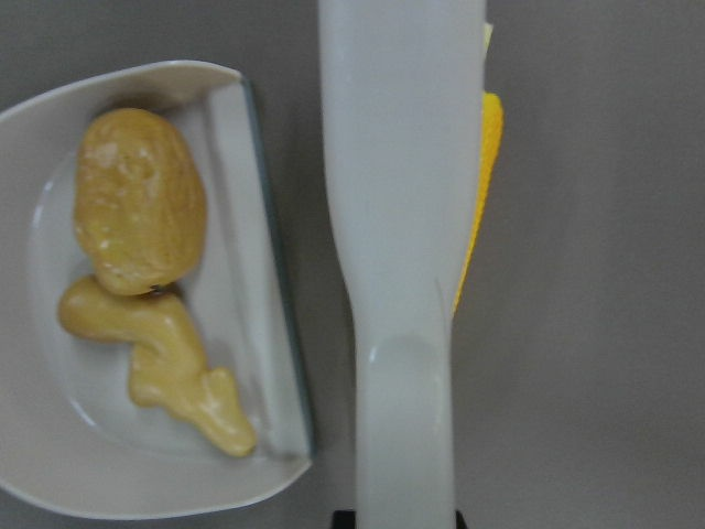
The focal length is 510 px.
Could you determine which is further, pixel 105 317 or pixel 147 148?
pixel 105 317

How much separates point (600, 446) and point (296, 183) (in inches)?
8.45

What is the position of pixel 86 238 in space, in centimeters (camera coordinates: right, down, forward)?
(-12.7, -1.2, 24.1)

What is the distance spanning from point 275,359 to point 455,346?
100 mm

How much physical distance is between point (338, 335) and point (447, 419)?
0.164 metres

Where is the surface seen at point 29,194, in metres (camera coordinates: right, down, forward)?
(-0.176, -0.037, 0.275)

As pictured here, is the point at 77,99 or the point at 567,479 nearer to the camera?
the point at 77,99

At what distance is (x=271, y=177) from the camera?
276 mm

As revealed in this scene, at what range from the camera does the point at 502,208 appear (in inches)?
10.29

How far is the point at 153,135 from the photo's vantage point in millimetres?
241

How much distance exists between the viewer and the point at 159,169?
23.9cm

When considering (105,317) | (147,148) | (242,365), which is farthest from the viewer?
(242,365)

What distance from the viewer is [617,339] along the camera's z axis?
264 millimetres

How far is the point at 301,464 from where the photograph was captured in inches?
11.43

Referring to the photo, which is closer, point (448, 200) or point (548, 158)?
point (448, 200)

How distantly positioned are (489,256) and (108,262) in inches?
7.42

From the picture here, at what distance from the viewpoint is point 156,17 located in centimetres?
27.6

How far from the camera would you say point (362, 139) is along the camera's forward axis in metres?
0.118

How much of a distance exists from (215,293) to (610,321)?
213mm

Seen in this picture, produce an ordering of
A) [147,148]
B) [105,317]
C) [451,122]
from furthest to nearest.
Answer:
[105,317]
[147,148]
[451,122]

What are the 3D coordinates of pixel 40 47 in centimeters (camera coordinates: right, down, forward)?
(-17.8, -12.2, 28.7)

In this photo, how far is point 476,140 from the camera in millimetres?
122

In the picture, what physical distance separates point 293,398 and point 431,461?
0.593 ft
